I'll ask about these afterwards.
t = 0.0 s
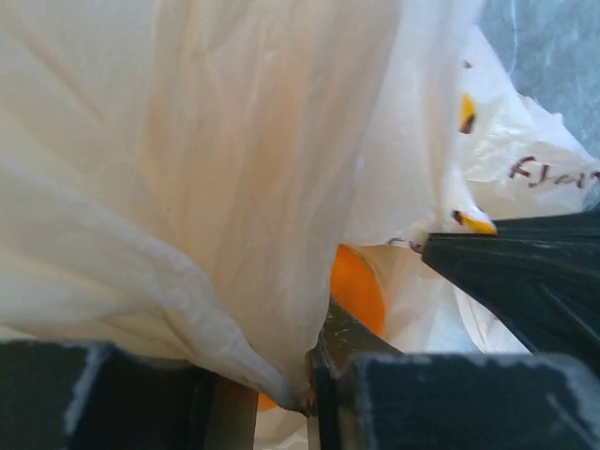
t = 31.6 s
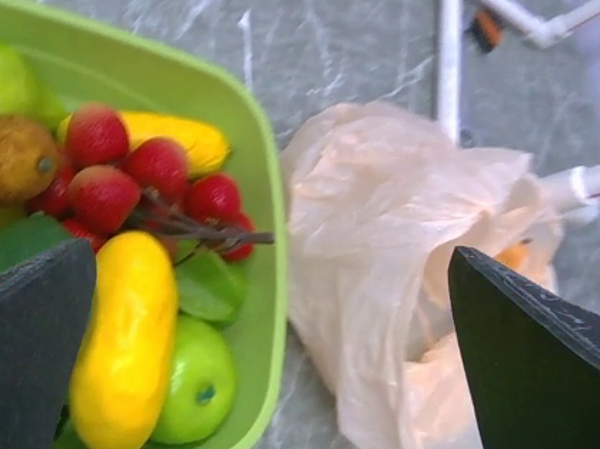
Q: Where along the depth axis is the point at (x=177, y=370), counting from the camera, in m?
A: 0.372 meters
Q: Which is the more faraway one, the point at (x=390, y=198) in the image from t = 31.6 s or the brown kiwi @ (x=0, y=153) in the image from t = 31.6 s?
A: the point at (x=390, y=198) in the image from t = 31.6 s
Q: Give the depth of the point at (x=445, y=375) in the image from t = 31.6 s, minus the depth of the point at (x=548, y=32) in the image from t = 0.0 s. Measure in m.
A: 0.265 meters
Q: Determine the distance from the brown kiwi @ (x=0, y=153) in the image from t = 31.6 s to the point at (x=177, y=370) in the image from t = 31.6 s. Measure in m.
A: 0.158 meters
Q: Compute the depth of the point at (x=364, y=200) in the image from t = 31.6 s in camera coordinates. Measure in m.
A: 0.415 meters
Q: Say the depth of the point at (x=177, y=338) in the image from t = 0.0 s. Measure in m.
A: 0.080 meters
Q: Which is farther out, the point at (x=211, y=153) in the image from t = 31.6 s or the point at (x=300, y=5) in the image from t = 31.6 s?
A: the point at (x=300, y=5) in the image from t = 31.6 s
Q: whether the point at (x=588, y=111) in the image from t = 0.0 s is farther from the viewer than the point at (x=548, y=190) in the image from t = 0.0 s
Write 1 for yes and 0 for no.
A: 1
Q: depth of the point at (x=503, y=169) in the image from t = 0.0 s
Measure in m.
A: 0.144 meters
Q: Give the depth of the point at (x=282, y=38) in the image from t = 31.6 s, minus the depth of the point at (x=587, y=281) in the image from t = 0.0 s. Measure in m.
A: 0.504 meters
